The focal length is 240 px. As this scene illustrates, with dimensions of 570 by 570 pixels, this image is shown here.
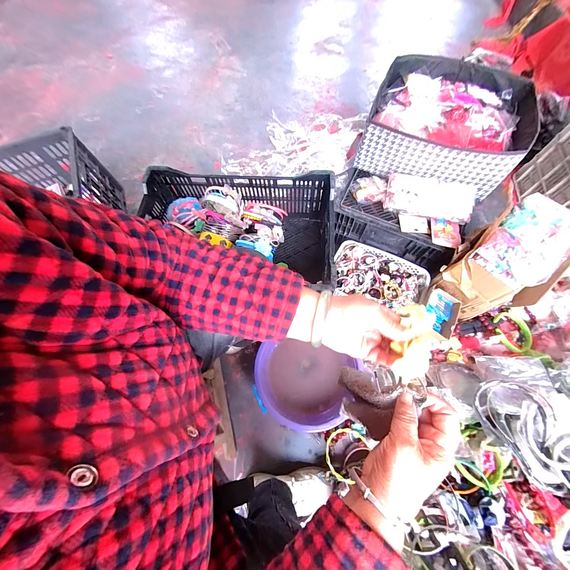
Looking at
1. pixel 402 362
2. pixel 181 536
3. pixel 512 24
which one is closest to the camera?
pixel 181 536

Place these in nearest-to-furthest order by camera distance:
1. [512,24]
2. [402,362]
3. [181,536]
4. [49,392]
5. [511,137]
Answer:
[49,392] < [181,536] < [402,362] < [511,137] < [512,24]

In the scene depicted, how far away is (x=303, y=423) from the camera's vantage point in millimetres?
627

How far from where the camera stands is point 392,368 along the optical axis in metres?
0.267

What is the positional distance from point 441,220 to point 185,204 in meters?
0.825

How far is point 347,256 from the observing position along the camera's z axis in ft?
2.643

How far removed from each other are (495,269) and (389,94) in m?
0.591

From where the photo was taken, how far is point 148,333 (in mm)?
222

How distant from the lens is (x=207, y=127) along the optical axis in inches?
49.55

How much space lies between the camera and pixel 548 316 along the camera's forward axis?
0.761 metres

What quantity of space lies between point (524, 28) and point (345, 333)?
2.079 metres

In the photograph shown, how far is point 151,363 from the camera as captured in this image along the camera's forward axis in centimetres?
21.5

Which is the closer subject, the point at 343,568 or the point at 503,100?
the point at 343,568

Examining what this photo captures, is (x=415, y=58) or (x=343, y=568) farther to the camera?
(x=415, y=58)

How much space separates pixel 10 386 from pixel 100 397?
0.046m

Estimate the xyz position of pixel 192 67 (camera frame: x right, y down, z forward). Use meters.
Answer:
(-0.586, -1.384, 1.532)

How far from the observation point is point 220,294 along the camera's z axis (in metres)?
0.289

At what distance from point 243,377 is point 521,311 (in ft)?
3.046

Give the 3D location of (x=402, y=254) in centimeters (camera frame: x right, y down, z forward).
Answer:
(40.1, -10.3, 82.0)

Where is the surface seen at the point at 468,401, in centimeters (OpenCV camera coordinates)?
(49.0, 31.2, 64.3)

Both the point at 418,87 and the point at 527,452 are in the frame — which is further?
the point at 418,87

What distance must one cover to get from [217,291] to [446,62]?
0.990m

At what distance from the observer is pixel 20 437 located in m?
0.123
